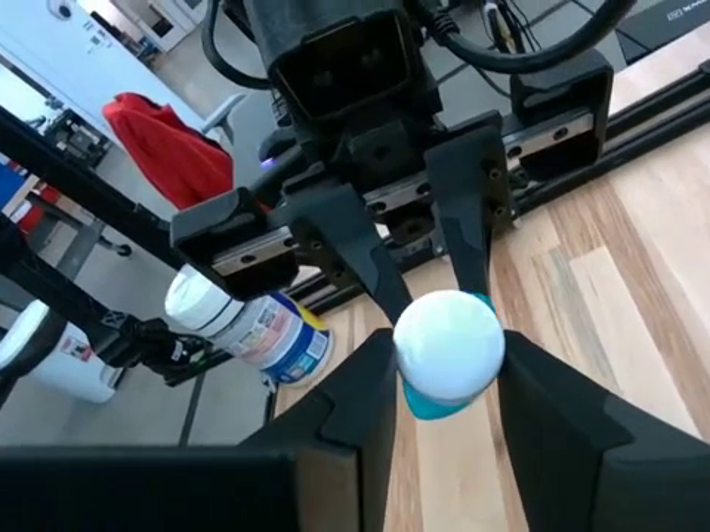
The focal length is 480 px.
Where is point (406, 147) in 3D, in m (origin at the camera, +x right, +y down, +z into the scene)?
(0.020, -0.047, 0.188)

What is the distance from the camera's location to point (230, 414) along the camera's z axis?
2302mm

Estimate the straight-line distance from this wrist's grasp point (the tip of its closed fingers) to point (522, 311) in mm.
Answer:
455

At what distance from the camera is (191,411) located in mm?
2524

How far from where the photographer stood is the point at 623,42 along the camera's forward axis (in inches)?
68.10

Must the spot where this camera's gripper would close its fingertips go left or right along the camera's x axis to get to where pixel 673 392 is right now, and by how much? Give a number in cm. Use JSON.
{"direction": "right", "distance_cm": 25.1}

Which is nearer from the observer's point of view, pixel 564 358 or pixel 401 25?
pixel 401 25

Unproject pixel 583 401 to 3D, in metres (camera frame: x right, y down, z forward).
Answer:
(0.034, 0.020, 0.067)

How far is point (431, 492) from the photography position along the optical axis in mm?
475

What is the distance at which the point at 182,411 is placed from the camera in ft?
8.44

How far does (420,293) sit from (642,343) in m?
0.29

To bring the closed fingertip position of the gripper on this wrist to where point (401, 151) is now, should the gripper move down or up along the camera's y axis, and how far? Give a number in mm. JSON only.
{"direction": "up", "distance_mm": 64}

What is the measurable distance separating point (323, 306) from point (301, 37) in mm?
619

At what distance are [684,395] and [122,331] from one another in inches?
31.23

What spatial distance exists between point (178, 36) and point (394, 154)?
18.221 feet

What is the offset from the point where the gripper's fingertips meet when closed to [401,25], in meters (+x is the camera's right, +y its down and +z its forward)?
(-0.006, -0.097, 0.048)

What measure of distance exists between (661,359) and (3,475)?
478 mm

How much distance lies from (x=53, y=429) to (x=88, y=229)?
146.2 centimetres

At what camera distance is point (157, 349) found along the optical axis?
87.2cm

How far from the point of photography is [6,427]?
396.0 cm

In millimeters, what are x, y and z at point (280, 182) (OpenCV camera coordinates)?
(-161, -184, 1077)

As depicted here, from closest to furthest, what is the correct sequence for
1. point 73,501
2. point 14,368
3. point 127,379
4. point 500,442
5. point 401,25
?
point 73,501, point 401,25, point 500,442, point 14,368, point 127,379

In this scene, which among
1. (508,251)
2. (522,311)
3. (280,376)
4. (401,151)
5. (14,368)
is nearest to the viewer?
(401,151)

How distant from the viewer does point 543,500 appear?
74 millimetres

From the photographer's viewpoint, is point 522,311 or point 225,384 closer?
point 522,311

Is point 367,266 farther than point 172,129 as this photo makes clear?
No

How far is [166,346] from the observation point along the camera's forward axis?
88.6cm
